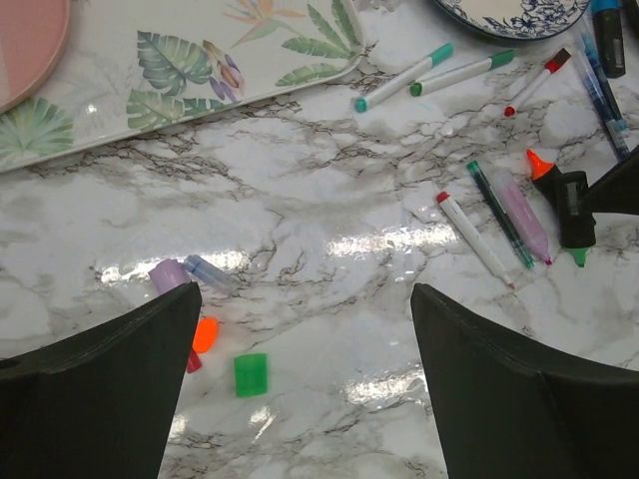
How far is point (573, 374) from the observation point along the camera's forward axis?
6.5cm

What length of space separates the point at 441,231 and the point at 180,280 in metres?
0.234

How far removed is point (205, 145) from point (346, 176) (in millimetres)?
128

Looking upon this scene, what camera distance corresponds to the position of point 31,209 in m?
0.307

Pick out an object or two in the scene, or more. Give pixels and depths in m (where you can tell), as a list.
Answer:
- loose green pen cap (250, 375): 0.304 m
- lilac cap (169, 275): 0.301 m
- orange cap (205, 334): 0.300 m
- clear blue cap (212, 270)

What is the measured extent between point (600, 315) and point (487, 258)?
13.5cm

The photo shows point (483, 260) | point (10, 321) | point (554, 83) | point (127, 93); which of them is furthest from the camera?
point (554, 83)

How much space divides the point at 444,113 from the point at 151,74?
274 millimetres

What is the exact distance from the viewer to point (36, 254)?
0.303 m

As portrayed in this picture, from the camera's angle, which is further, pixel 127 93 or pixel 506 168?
pixel 506 168

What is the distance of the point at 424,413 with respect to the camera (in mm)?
336

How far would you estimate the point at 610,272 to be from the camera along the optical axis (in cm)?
39.0

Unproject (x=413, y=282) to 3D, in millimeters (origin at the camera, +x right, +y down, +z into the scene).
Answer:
(83, 35, 352)

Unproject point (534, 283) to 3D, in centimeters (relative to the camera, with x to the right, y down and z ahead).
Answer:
(20.4, 3.8, 37.3)

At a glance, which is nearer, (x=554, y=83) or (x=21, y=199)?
(x=21, y=199)

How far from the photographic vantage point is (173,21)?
343 millimetres

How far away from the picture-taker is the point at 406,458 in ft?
1.074

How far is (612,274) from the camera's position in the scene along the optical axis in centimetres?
39.0
